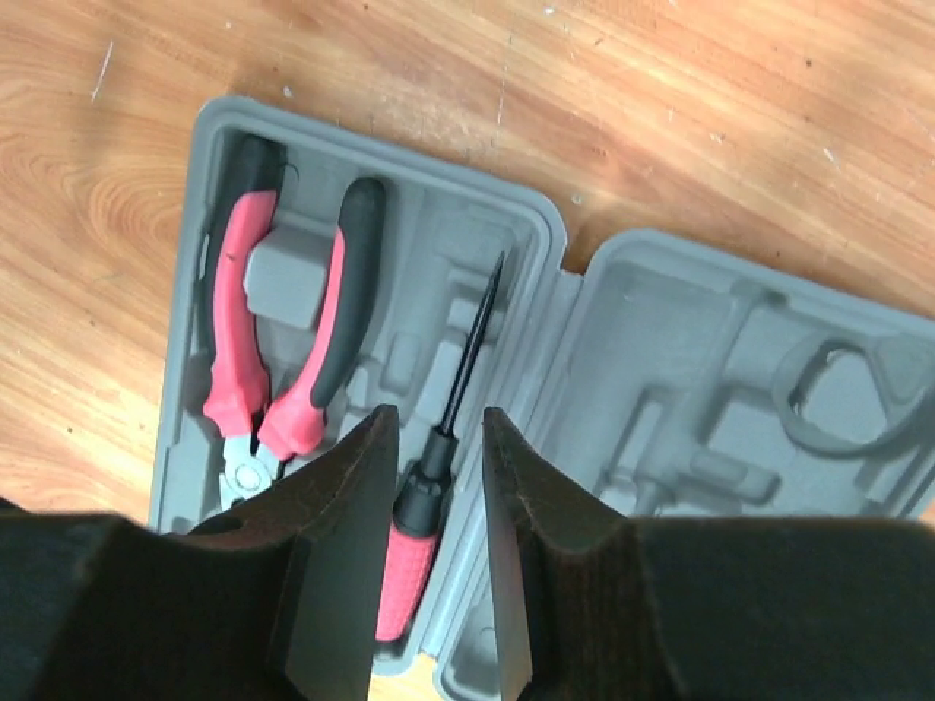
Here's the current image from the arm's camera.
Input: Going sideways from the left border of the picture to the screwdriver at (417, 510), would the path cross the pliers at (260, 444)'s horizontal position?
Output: yes
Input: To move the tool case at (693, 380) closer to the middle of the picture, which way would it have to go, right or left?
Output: left
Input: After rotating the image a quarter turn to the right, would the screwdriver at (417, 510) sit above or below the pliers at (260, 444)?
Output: below
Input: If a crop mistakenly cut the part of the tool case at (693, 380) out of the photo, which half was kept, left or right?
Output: left
